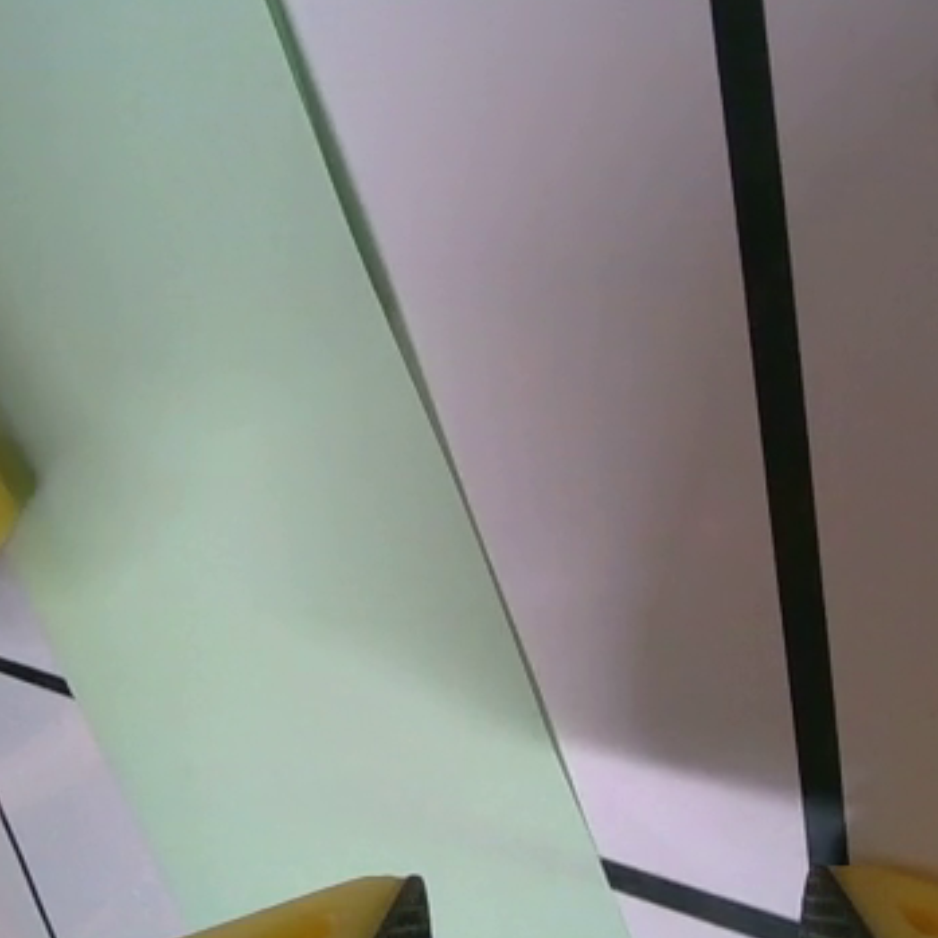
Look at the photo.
> Give me the side offset to the sheet at (192, 442), measured from the fingertips.
Left 51mm.
> Is it an upward or downward move in the gripper's image to point at the sheet at (192, 442)?
Up.
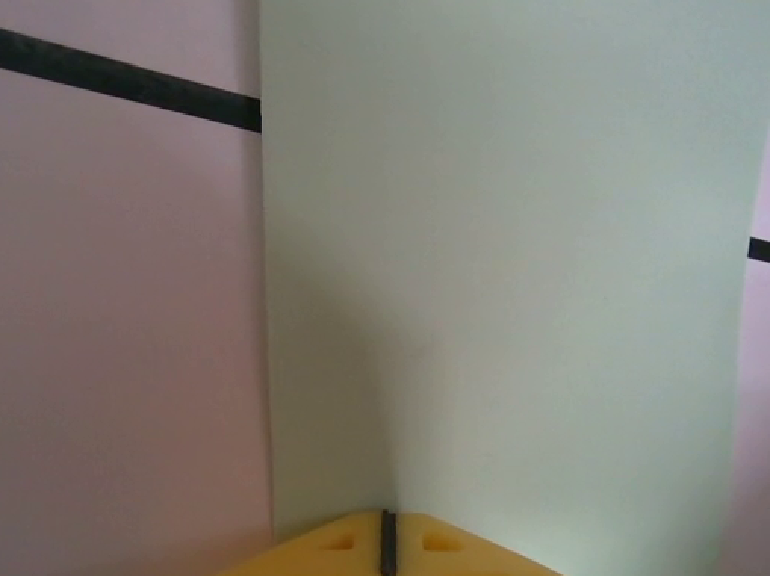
> Give me the side offset to the paper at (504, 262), measured from the fingertips.
Right 18mm.
> Is it an upward or downward move in the gripper's image to point at the paper?
Up.
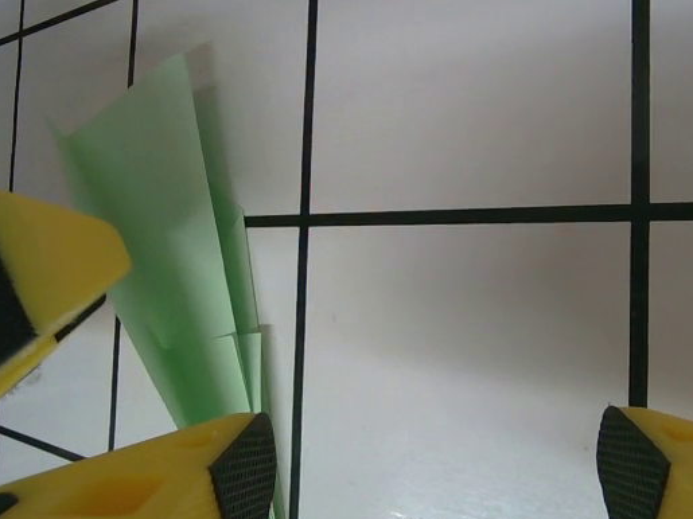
> Give me the side offset to the paper plane at (170, 237), measured from the fingertips.
Left 99mm.
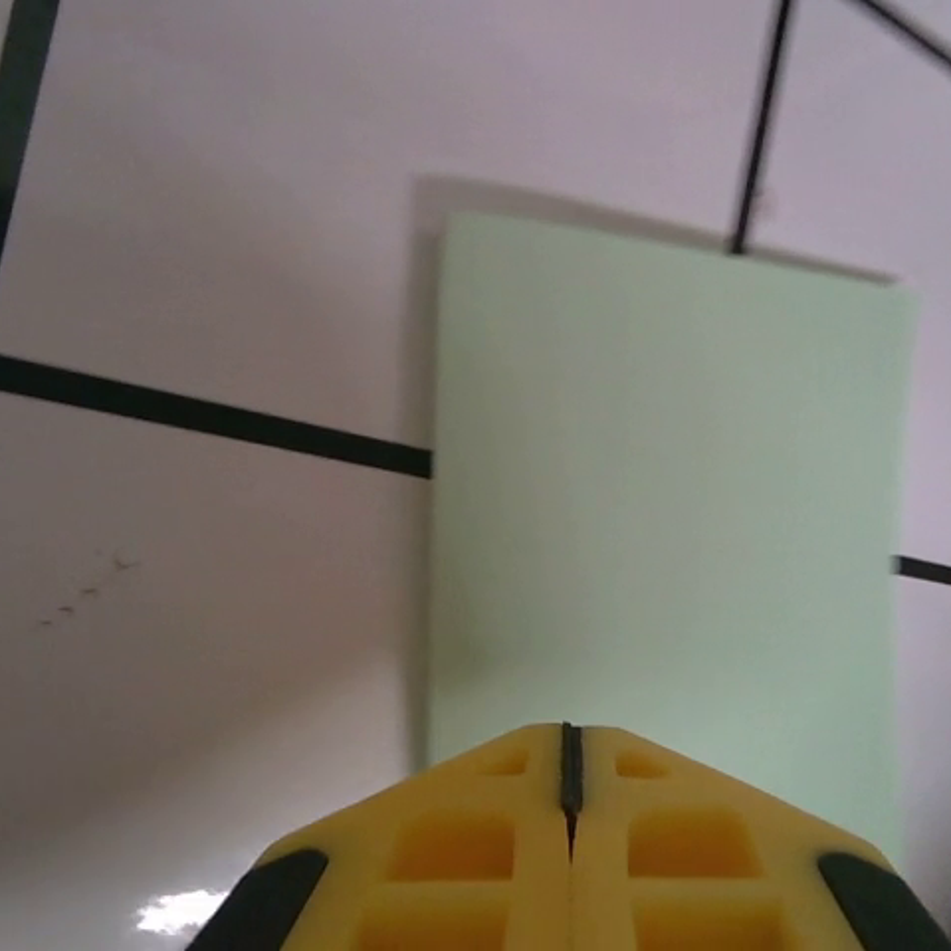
> Give me the side offset to the paper at (664, 516), measured from the fingertips.
Right 15mm.
